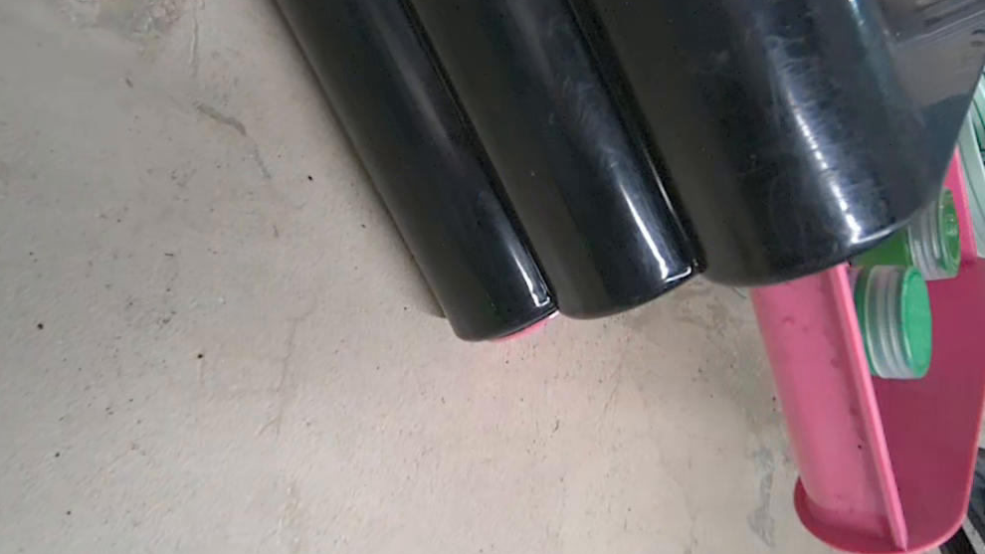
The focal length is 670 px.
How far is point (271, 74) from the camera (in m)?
0.250
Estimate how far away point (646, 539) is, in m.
0.334
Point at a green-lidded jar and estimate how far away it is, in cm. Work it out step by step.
Location: (892, 291)
Edge pixels: (892, 265), (892, 378)
Apparent size = 378 − 265 = 113 px
Real size ≈ 3.4 cm
Distance = focal length × real size / apparent size = 670 × 3.4 / 113 = 20.2 cm
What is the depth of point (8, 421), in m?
0.177
